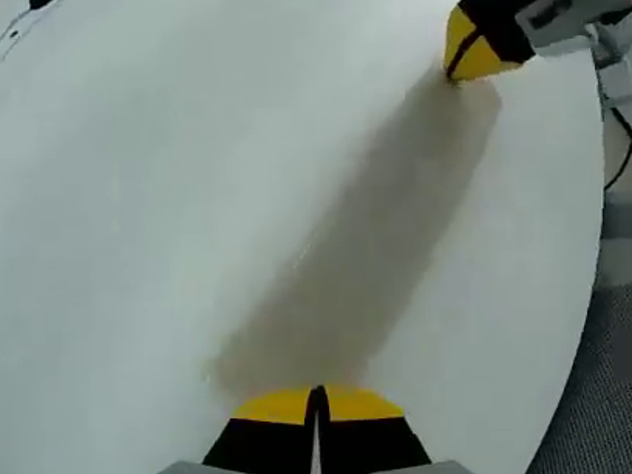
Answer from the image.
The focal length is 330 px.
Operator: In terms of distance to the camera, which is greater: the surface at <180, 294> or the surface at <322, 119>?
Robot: the surface at <322, 119>
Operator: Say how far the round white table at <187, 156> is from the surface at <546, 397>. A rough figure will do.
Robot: about 12 in
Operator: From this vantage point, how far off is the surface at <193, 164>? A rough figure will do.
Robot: about 7 in
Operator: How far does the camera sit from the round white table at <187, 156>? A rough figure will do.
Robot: about 7 in
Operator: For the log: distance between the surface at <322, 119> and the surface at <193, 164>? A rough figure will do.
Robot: about 3 in
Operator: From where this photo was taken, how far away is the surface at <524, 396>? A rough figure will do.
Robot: about 7 in
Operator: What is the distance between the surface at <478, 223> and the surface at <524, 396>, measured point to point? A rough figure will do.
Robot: about 5 in
